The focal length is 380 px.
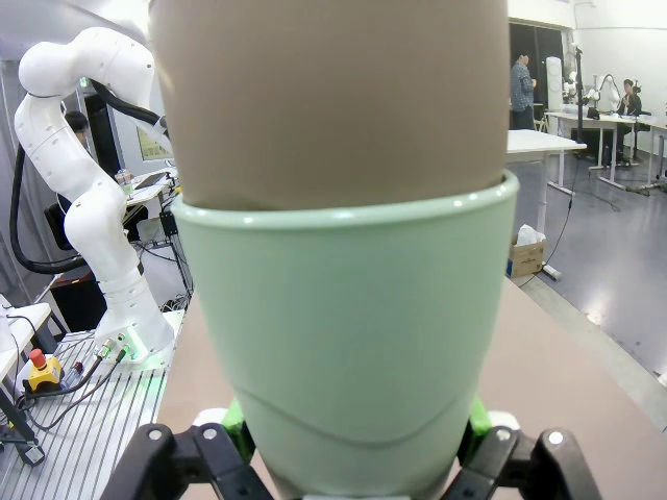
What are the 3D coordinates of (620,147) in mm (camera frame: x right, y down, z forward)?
(3764, -1494, 3748)

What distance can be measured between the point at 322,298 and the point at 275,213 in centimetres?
1.6

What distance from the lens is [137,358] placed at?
76.4cm

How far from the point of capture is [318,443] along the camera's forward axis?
0.260 feet

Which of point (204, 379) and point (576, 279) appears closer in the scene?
point (204, 379)

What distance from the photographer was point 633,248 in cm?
227.8

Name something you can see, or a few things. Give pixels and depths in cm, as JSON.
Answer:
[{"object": "mint cup", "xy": [354, 333], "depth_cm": 6.4}]

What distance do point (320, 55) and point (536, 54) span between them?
20.444 ft

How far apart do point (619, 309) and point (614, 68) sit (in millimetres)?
4359

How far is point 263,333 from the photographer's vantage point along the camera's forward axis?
0.222ft

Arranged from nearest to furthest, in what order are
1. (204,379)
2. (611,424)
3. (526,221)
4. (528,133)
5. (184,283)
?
(611,424)
(204,379)
(528,133)
(184,283)
(526,221)

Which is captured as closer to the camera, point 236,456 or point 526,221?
point 236,456

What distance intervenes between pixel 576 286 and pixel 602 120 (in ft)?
8.621

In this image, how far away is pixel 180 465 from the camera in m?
0.086

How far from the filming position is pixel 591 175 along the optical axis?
3.924 meters

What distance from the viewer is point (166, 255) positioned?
2.346 metres

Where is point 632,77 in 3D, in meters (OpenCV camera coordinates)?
(4.120, -2.536, 3.542)

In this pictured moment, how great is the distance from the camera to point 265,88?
52 mm
